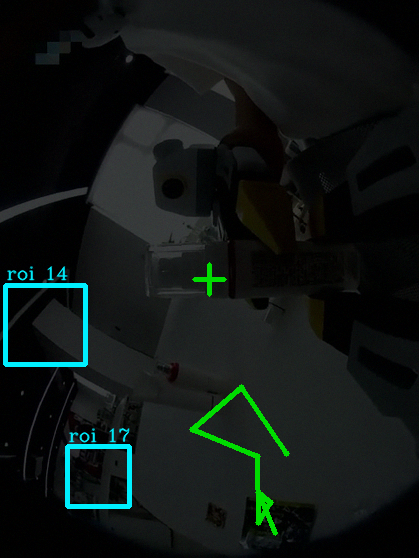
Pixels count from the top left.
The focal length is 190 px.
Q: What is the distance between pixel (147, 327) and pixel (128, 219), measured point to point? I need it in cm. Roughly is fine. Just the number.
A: 193
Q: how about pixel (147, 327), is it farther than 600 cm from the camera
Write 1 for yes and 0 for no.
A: 0
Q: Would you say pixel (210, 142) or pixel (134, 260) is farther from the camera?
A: pixel (134, 260)
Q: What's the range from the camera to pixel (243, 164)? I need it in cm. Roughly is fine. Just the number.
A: 10
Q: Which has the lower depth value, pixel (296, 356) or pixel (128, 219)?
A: pixel (296, 356)
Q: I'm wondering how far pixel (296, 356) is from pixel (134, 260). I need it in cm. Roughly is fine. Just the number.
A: 281
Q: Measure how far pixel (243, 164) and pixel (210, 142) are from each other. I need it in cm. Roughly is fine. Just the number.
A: 254
